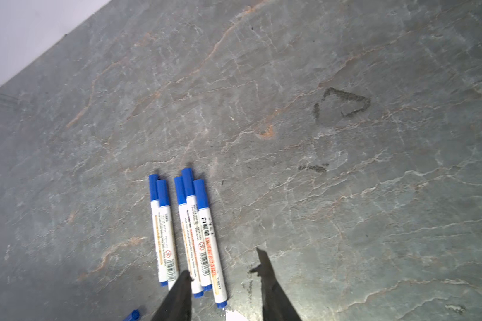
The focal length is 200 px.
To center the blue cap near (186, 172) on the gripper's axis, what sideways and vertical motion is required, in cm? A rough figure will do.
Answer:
To center the blue cap near (186, 172) on the tool axis, the gripper moves 5 cm to the left and 3 cm down.
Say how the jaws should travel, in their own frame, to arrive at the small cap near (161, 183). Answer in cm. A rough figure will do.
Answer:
You'd move 9 cm to the left, 5 cm down and 17 cm forward.
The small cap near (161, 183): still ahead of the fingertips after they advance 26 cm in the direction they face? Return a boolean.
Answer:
False
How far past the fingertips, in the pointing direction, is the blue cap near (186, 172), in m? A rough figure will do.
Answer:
0.16 m or so.
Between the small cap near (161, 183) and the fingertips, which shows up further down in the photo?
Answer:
In the photo, the fingertips appear further down.
